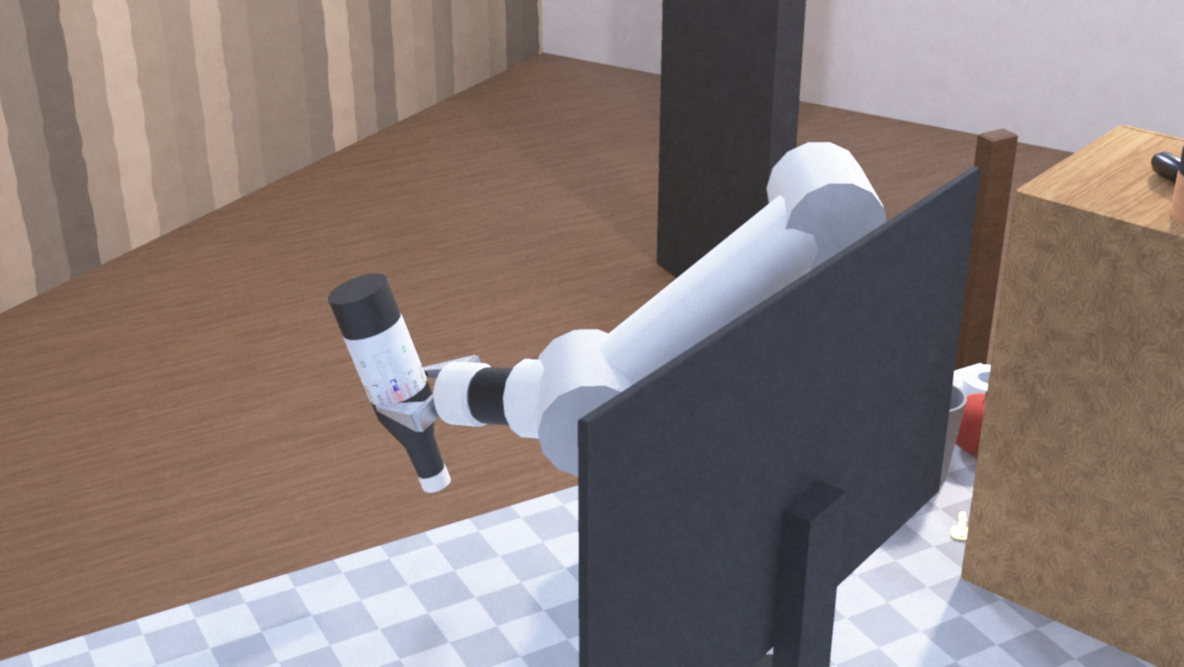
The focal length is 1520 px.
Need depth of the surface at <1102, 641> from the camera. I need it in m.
Depth: 1.48 m.
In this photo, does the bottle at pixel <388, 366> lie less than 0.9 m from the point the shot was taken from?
no
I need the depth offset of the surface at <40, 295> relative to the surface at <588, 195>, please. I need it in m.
Looks like -0.58 m.
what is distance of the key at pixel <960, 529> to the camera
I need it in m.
I'd estimate 1.64 m.
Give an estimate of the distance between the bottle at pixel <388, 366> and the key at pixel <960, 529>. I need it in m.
Just about 0.65 m.
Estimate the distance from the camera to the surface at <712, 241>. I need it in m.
That's 3.71 m.
